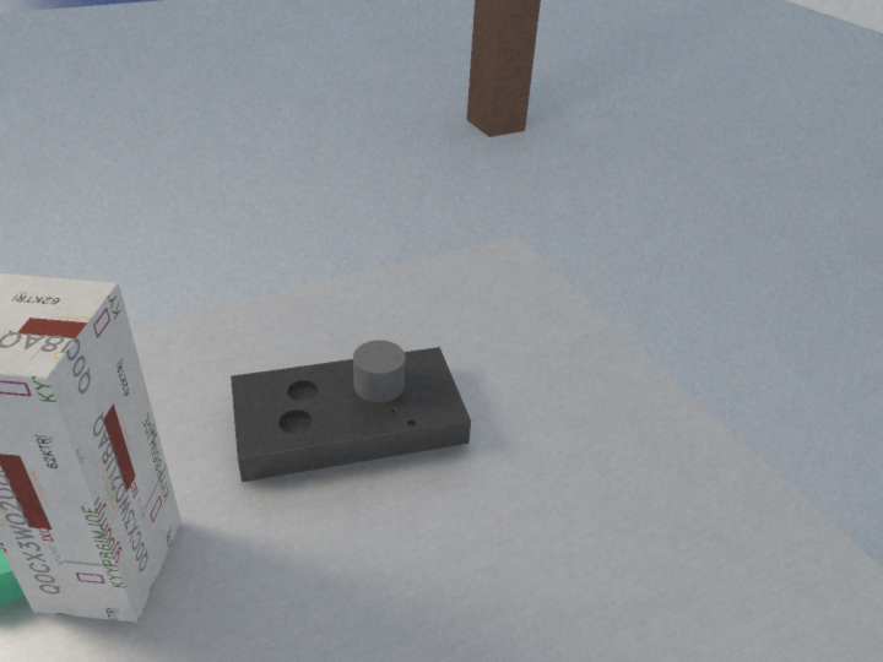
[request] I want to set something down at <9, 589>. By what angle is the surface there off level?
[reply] 90°
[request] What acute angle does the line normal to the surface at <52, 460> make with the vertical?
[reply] 90°
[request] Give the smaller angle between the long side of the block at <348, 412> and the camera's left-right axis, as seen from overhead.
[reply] 15°
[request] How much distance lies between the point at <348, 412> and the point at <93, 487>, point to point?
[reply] 0.270 m
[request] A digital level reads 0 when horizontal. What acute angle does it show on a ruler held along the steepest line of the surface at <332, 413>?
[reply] 0°
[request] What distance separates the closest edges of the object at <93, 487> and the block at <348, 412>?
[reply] 0.061 m
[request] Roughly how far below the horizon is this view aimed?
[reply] 38°
